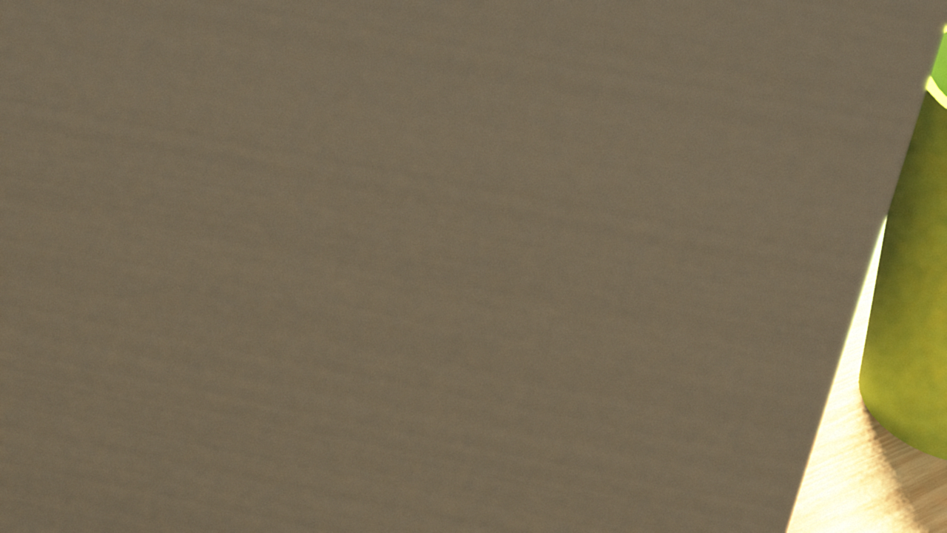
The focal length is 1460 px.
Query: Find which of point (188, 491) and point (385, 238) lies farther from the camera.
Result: point (188, 491)
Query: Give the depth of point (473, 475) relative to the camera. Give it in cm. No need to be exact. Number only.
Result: 23
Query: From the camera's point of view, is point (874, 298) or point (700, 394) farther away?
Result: point (874, 298)
